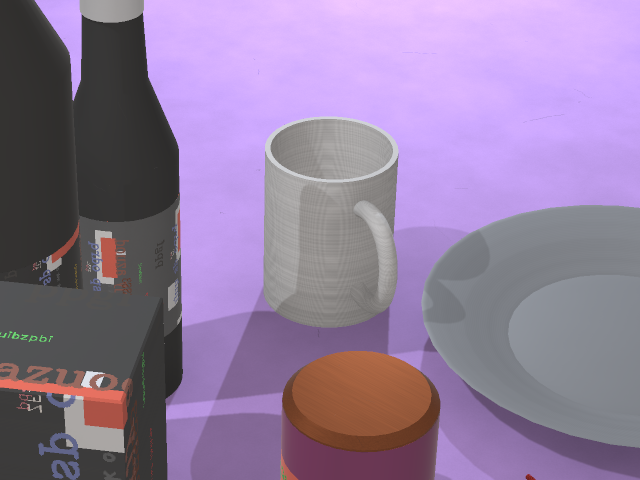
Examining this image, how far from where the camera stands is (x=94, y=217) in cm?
84.5

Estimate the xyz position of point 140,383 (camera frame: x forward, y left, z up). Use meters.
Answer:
(0.596, 0.061, -0.049)

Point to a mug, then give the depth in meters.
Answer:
(330, 221), 0.936 meters

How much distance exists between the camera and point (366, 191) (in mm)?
932

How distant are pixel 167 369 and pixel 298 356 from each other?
8.0 centimetres

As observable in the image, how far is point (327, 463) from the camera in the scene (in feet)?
2.321

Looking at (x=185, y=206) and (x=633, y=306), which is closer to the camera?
(x=633, y=306)

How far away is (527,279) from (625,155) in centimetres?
18.0

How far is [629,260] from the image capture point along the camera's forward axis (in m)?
1.026

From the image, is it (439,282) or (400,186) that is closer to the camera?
(439,282)

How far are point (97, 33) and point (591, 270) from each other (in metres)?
0.355

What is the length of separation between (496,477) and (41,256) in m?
0.267

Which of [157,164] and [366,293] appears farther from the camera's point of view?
[366,293]

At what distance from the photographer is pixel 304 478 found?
0.720 metres

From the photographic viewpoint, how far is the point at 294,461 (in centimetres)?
72.1

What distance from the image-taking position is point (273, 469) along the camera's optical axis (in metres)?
0.870

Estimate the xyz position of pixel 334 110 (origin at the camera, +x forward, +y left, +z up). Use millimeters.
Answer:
(1189, -10, 88)

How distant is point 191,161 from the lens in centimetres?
112.5
